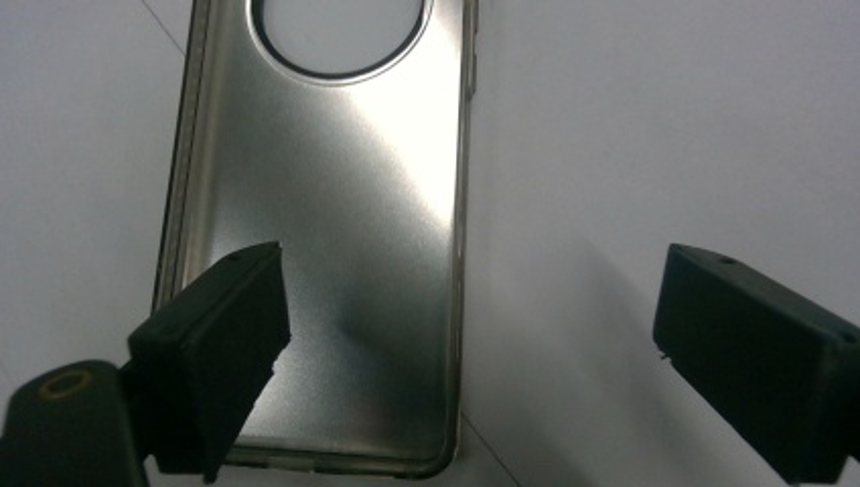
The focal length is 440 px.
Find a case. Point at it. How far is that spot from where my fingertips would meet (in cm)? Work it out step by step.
Where the fingertips would meet: pixel (463, 277), depth ≈ 11.2 cm
Case: pixel (335, 234), depth ≈ 11.9 cm
Forward = object depth - fingertip depth = 11.9 - 11.2 = 0.7 cm
Right of the fingertips ≈ -3.4 cm
Down from the fingertips ≈ -1.1 cm
Straight-line distance = √(forward² + right² + down²) = √(0.7² + (-3.4)² + (-1.1)²) = 3.6 cm
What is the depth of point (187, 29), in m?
0.134
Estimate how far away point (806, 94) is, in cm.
11.7
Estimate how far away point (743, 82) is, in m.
0.118
